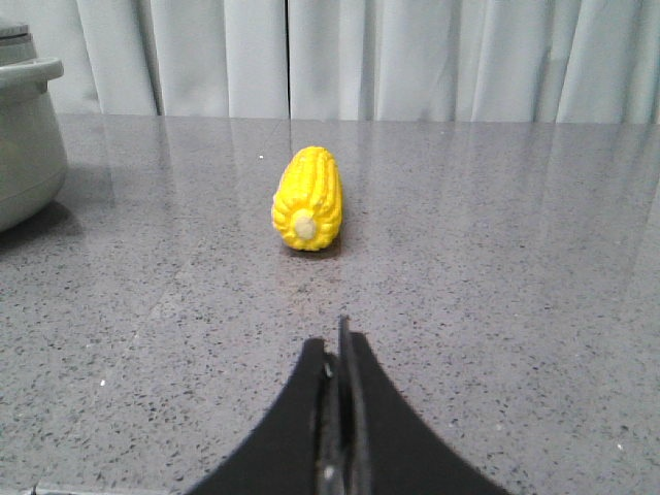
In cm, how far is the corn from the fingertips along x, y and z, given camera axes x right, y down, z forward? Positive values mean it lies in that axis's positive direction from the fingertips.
(-1.7, -4.8, 21.8)
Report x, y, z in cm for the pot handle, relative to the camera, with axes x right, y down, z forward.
(-18.1, -10.7, 33.0)
